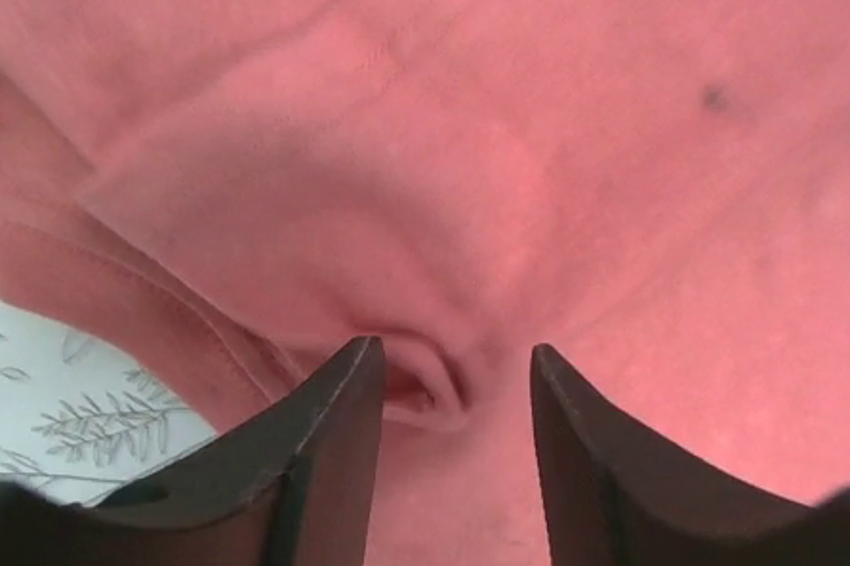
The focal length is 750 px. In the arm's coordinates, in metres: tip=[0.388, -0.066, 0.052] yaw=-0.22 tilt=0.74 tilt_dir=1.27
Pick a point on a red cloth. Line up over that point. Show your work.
Red cloth: at (690, 96)
Spot straight below the gripper: (446, 335)
Offset right in the image ≈ 0.058 m
Offset up in the image ≈ 0.054 m
Image right, in the arm's axes = (cos(yaw), sin(yaw)) = (cos(-0.22), sin(-0.22)) = (0.976, -0.218)
Image up, in the arm's axes = (-sin(yaw), cos(yaw)) = (0.218, 0.976)
Move = offset right × image right + offset up × image up = 0.058 × (0.976, -0.218) + 0.054 × (0.218, 0.976) = (0.068, 0.040) m
Target = tip + move = (0.388, -0.066) + (0.068, 0.040) = (0.456, -0.026) m
Distance to move = √(0.068² + 0.040²) = 0.079 m
Lined up before the move (within 0.02 m)? 0.079 ≥ 0.02, so no
